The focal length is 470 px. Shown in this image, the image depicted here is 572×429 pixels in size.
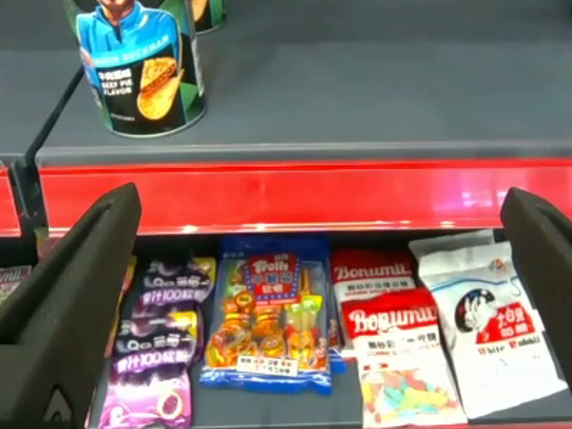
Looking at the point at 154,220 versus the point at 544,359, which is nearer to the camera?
the point at 154,220

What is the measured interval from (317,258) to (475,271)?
22.2 cm

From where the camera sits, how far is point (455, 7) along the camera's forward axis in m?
0.419

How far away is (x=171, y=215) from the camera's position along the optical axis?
0.267 meters

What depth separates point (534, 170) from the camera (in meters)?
0.262

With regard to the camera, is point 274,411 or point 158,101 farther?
point 274,411

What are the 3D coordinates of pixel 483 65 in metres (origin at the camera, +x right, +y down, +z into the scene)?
(0.143, -0.108, 0.341)

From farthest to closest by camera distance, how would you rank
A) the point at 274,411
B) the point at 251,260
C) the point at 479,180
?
the point at 251,260 > the point at 274,411 > the point at 479,180

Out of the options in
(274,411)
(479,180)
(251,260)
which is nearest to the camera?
(479,180)

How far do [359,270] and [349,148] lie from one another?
45.5cm

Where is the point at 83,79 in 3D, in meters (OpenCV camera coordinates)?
(-0.143, -0.095, 0.332)

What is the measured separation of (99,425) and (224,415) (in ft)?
0.489

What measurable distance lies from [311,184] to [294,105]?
6.5 centimetres

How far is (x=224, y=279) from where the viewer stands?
662 millimetres

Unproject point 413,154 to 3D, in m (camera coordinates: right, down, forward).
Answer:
(0.071, -0.034, 0.264)

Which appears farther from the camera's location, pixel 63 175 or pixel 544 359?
pixel 544 359

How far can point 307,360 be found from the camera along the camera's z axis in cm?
58.3

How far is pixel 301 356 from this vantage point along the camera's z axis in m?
0.586

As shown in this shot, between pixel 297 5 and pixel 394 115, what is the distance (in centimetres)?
19.6

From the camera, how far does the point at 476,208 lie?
0.269 metres

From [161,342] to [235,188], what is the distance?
1.416 feet

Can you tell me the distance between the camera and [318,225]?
0.269 m

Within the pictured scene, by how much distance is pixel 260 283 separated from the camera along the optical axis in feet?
2.145
